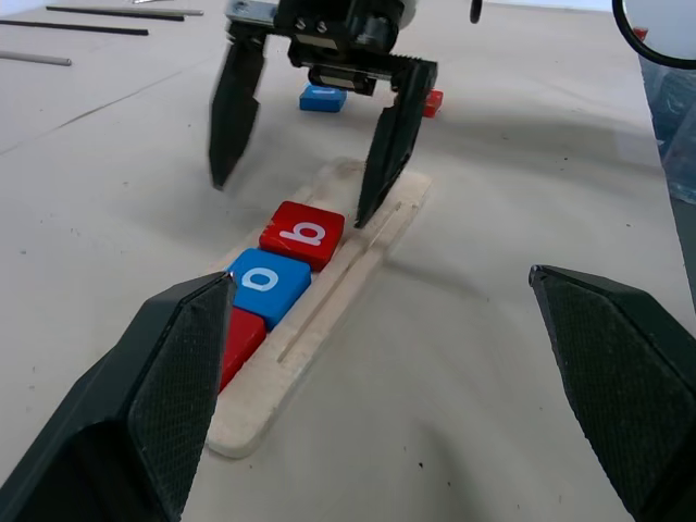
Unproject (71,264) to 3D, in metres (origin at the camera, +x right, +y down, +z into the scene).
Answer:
(-0.120, 0.002, 0.182)

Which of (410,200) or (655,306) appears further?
(410,200)

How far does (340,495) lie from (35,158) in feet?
0.859

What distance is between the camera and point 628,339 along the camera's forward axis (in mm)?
69

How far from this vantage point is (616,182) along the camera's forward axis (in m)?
0.247

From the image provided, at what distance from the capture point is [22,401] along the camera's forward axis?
133 mm

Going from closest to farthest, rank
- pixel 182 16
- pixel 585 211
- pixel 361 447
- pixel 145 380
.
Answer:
pixel 145 380 → pixel 361 447 → pixel 585 211 → pixel 182 16

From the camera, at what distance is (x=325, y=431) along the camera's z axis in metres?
0.131

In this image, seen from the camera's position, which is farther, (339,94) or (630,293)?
(339,94)

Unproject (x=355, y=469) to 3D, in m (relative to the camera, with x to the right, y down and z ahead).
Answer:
(0.002, 0.060, 0.122)

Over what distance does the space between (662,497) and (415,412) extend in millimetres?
79

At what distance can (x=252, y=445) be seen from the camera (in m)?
0.124

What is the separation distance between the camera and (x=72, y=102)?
0.317 m

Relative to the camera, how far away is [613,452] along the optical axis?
7.2 cm

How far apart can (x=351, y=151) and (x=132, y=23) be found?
1.348 feet

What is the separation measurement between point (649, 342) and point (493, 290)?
113 mm

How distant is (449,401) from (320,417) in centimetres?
4.2

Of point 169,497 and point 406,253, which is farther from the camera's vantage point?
point 406,253

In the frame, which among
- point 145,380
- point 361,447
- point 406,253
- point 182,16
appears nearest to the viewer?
point 145,380

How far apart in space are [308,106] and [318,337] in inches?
8.39

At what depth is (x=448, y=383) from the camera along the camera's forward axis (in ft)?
0.473

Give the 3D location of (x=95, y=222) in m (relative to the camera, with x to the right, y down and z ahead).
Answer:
(-0.124, -0.019, 0.206)

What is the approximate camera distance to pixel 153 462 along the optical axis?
61mm
